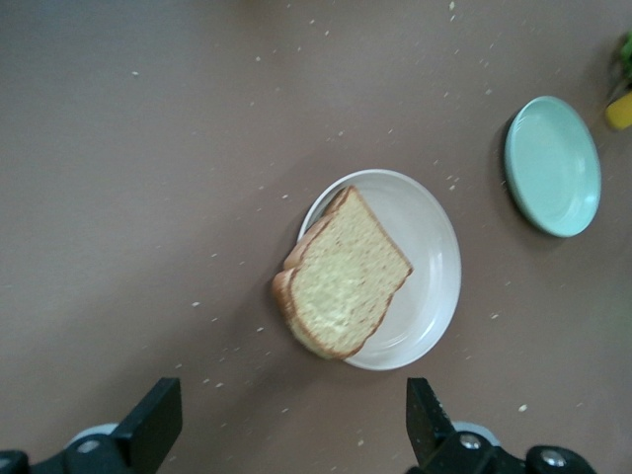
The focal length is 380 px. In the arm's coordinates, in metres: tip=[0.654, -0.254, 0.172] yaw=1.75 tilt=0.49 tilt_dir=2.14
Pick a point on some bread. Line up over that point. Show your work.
Bread: at (341, 276)
Where the gripper would land: (216, 333)
Offset right in the image ≈ 0.102 m
Offset up in the image ≈ 0.046 m
Image right, in the arm's axes = (cos(yaw), sin(yaw)) = (cos(1.75), sin(1.75)) = (-0.178, 0.984)
Image up, in the arm's axes = (-sin(yaw), cos(yaw)) = (-0.984, -0.178)
Move = offset right · image right + offset up · image up = 0.102 · (-0.178, 0.984) + 0.046 · (-0.984, -0.178) = (-0.063, 0.092) m
Goal = tip + move = (0.654, -0.254) + (-0.063, 0.092) = (0.591, -0.162) m
Length of the move = √((-0.063)² + 0.092²) = 0.112 m
Lined up to begin with (within 0.02 m)? 0.112 ≥ 0.02, so no
